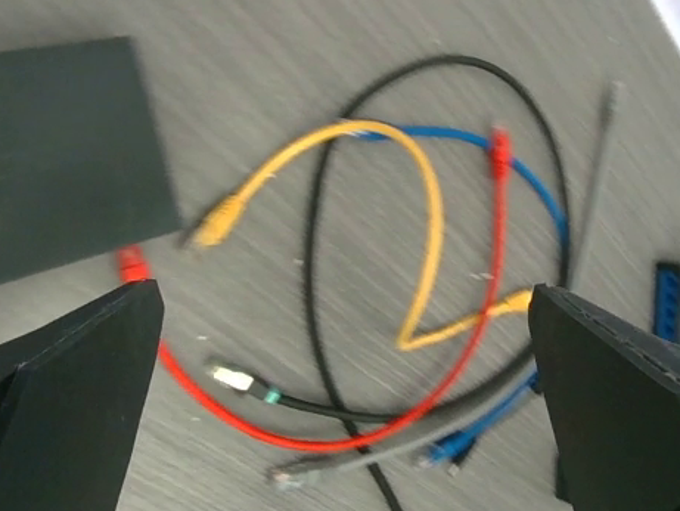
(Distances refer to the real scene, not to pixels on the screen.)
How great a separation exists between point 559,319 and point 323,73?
0.30 metres

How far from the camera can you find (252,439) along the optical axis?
385mm

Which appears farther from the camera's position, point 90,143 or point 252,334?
point 252,334

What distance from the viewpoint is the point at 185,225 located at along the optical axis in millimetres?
355

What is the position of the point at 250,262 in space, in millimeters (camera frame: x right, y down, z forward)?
(-53, 4, 378)

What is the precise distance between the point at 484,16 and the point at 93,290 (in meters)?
0.34

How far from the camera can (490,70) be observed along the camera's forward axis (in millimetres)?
466

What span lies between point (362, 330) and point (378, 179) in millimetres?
100

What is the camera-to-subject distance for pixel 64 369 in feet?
0.34

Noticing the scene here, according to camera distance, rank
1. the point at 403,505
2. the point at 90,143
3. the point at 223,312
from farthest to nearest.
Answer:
the point at 403,505, the point at 223,312, the point at 90,143

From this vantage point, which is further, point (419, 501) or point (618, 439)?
point (419, 501)

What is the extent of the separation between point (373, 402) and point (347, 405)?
0.071ft

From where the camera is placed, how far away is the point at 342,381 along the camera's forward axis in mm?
418

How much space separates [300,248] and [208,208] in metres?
0.06

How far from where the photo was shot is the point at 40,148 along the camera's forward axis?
0.29 metres

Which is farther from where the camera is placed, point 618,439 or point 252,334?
point 252,334

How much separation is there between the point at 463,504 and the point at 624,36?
1.403 feet

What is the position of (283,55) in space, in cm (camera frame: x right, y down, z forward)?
(-3.4, -12.2, 38.2)

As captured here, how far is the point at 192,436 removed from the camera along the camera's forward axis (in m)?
0.36

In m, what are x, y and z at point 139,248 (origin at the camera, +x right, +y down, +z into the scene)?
(-0.107, -0.004, 0.343)

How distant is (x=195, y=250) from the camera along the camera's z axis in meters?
0.36

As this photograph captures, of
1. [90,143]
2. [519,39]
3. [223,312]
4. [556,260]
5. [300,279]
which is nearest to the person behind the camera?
[90,143]

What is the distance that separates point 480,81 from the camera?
469 millimetres
